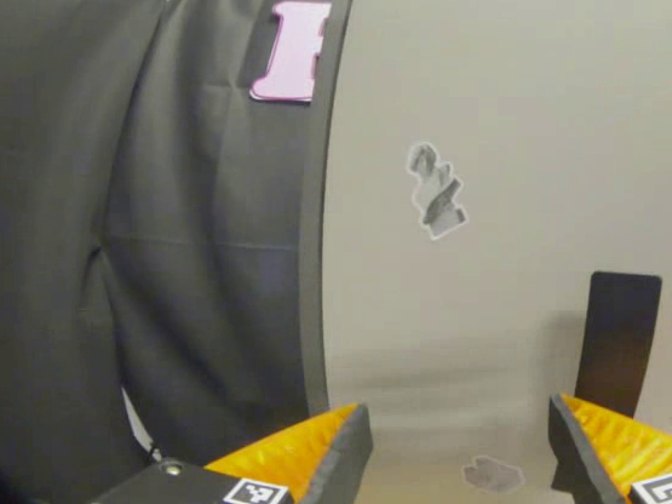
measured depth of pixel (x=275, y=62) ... 84.5 centimeters
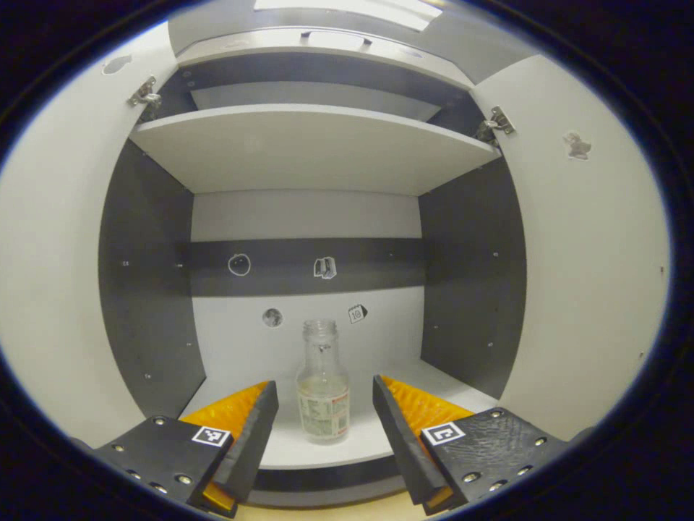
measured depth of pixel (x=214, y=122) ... 18.5 centimeters
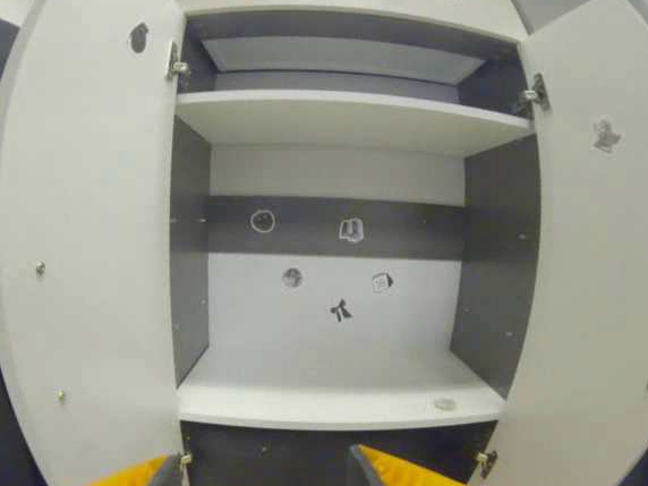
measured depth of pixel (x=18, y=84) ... 13.3 centimeters
